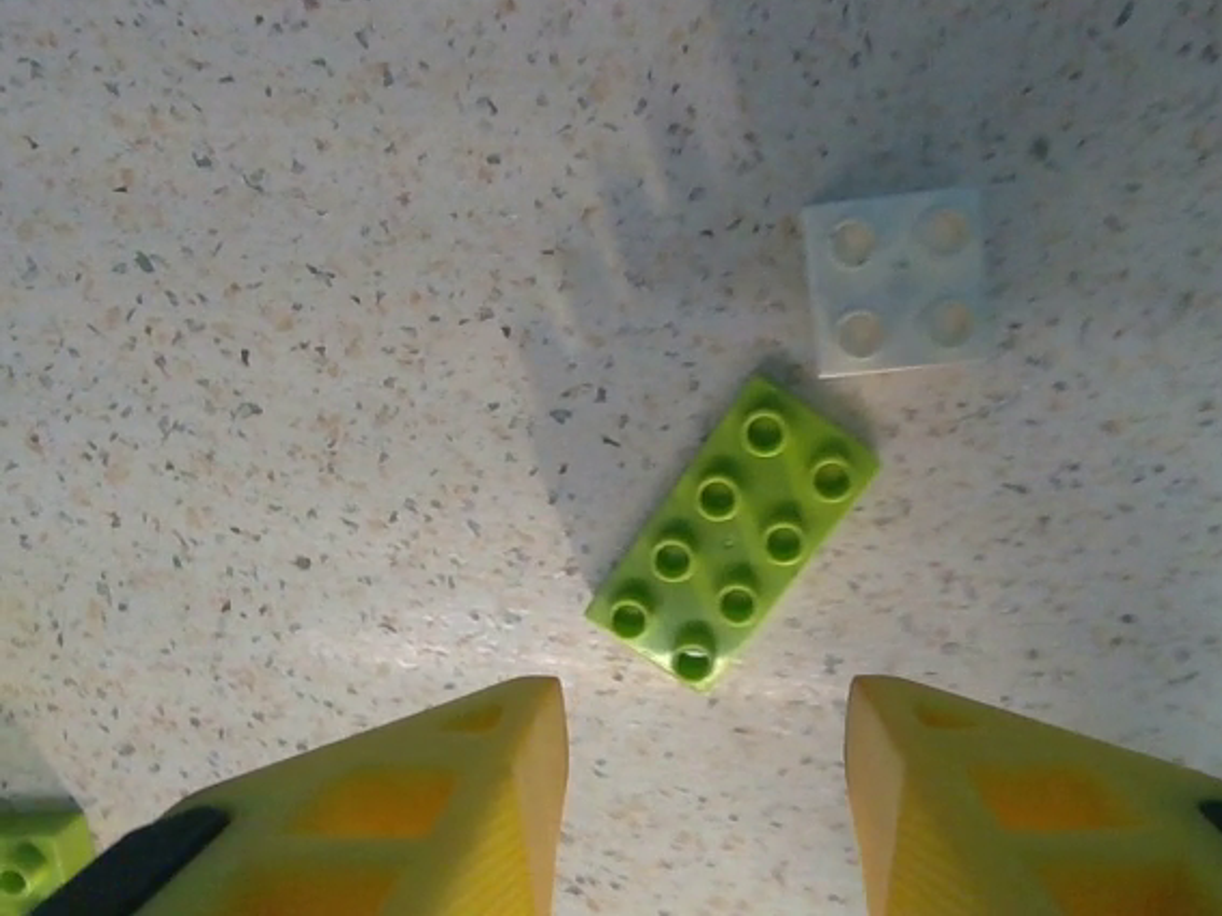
Is the measured width of the white brick at (899, 274) above 20 mm? Yes
Which way in the image, up or down, should the robot move the white brick at (899, 274) to put it at the lime green brick at (733, 531)? Down
If the gripper fingers can only open to 70 mm, is the lime green brick at (733, 531) too wide to fit between them? No
